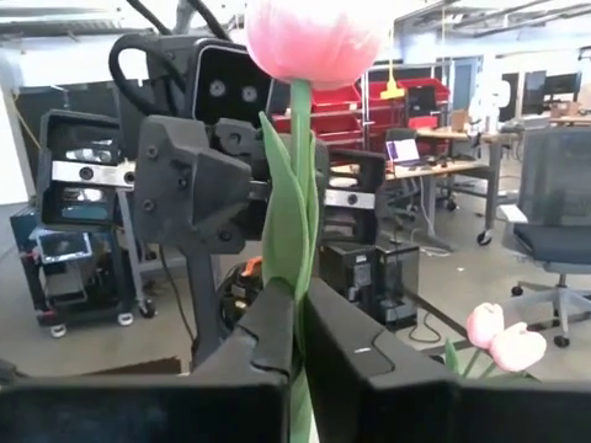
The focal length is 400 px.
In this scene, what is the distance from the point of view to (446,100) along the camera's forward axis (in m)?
4.795

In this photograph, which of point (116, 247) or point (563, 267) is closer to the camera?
point (563, 267)

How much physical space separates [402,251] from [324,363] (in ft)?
7.751

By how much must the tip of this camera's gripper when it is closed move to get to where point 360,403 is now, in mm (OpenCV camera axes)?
(9, 8, -49)

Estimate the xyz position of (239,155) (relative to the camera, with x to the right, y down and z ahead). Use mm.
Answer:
(-30, -35, 209)

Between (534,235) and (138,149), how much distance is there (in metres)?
2.625

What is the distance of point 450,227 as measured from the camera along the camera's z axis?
4176 mm

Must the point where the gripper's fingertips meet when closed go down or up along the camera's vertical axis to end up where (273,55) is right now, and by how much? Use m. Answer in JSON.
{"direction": "up", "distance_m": 0.059}

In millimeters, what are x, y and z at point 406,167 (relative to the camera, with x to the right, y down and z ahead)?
(954, -464, 3554)

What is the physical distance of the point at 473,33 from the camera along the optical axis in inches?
200.59

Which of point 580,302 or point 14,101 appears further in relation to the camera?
point 14,101

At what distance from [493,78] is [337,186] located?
12.285ft

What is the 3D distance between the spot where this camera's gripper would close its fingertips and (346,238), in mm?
136

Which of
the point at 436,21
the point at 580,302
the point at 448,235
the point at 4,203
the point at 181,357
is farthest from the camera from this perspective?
the point at 436,21

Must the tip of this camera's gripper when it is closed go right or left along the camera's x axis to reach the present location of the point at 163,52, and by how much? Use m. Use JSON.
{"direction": "left", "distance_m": 0.085}

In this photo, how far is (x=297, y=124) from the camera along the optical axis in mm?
101

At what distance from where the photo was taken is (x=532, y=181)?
99.37 inches

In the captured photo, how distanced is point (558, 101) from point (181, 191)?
612.3 centimetres

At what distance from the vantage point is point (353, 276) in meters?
2.362

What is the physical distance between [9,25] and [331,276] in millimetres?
4478

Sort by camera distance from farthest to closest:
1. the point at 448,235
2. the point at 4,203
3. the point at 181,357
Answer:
the point at 4,203 > the point at 448,235 > the point at 181,357

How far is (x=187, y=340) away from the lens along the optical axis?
7.841 feet

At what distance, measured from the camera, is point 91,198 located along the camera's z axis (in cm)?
19.2

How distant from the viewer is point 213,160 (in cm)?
14.8

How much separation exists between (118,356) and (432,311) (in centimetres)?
198.3

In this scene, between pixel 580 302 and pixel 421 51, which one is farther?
pixel 421 51

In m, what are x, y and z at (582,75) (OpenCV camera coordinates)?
(3.468, -1.770, 5.142)
